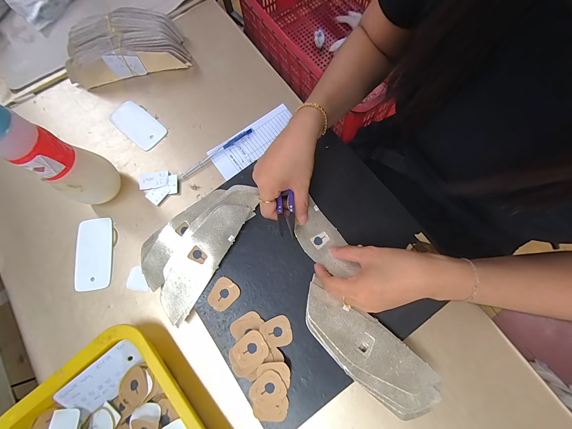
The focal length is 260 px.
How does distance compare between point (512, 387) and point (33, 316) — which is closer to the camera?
point (512, 387)

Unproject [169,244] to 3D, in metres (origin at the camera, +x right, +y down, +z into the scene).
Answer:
(-0.155, 0.039, 0.346)

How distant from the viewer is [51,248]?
39.0 centimetres

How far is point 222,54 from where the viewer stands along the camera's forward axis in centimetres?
47.8

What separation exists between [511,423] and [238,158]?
19.10 inches

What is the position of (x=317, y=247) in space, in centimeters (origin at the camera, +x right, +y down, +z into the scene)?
(4.2, 4.4, 34.8)

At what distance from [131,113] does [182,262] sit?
28.5 centimetres

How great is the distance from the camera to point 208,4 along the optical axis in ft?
1.668

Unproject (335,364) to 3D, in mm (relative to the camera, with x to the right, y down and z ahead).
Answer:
(59, 178, 310)

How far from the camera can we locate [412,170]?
0.387 m

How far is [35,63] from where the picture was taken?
1.543ft

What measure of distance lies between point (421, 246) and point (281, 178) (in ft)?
0.676

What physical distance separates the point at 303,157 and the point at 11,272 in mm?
453

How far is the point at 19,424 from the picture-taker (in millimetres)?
301

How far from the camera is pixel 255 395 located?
0.982ft

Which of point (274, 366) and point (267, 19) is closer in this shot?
point (274, 366)

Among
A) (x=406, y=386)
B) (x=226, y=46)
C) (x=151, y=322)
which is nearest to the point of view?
(x=406, y=386)

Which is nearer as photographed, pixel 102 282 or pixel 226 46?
pixel 102 282

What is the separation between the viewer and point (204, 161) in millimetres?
411

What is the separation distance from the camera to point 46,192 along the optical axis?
0.401 metres

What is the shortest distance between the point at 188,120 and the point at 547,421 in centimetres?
62.4

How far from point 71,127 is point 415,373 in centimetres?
62.3

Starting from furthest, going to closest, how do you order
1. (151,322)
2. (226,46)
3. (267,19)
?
(267,19) → (226,46) → (151,322)
